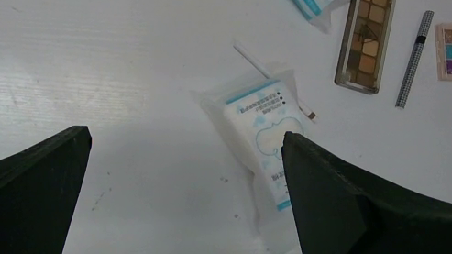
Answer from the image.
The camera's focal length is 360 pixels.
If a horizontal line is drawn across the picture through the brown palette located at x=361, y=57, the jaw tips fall below it.
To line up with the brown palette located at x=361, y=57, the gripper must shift right.
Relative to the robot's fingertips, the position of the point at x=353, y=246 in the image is lower.
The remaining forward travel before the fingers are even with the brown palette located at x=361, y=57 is 22 centimetres.
